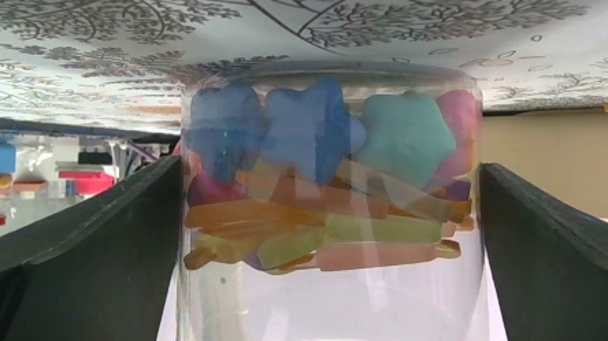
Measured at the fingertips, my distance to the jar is 44 mm.
